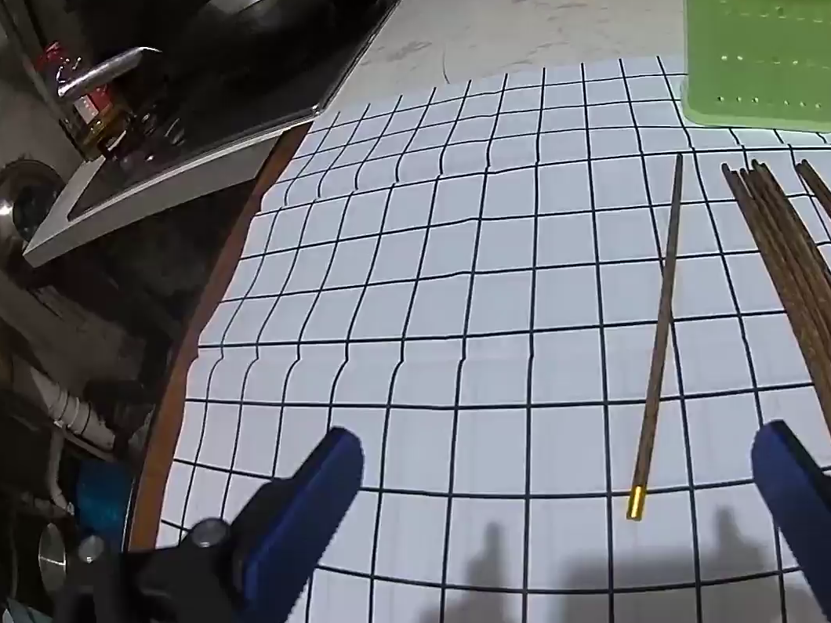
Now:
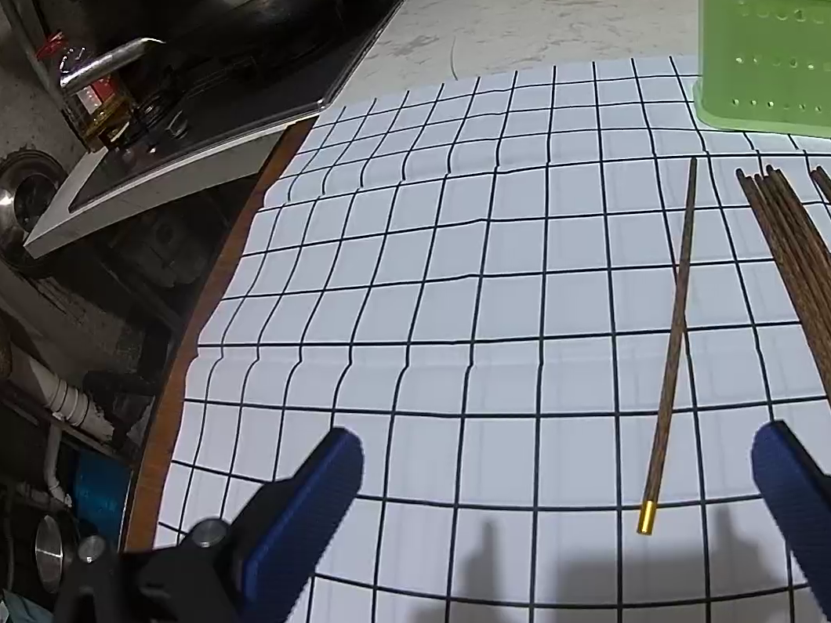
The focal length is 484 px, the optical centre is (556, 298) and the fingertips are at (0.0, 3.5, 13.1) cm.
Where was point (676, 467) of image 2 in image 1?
[664, 454]
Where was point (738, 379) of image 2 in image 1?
[725, 367]
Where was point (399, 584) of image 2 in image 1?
[396, 572]
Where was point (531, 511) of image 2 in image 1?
[524, 498]
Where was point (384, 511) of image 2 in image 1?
[381, 501]
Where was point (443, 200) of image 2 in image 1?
[435, 200]
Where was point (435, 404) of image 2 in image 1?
[429, 397]
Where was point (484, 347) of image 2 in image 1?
[476, 341]
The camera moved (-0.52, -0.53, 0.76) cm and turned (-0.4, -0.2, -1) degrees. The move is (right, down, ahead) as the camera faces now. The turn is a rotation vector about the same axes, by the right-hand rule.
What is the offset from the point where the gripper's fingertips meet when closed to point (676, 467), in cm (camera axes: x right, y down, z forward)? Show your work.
In image 1: (664, 454)
Lens distortion: too large to triangulate
Depth ≈ 21.8 cm
Right of the camera ≈ 5.8 cm
Down from the camera ≈ 8.2 cm
From the fingertips = (right, down, depth) − fingertips = (5.8, 8.2, 21.8) − (0.0, 3.5, 13.1) = (5.8, 4.7, 8.7) cm
Between the fingers? no
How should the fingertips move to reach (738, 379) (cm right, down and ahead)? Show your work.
In image 1: (725, 367)
Lens distortion: too large to triangulate
Depth ≈ 23.9 cm
Right of the camera ≈ 9.6 cm
Down from the camera ≈ 4.2 cm
From the fingertips = (right, down, depth) − fingertips = (9.6, 4.2, 23.9) − (0.0, 3.5, 13.1) = (9.6, 0.7, 10.8) cm
Between the fingers? no
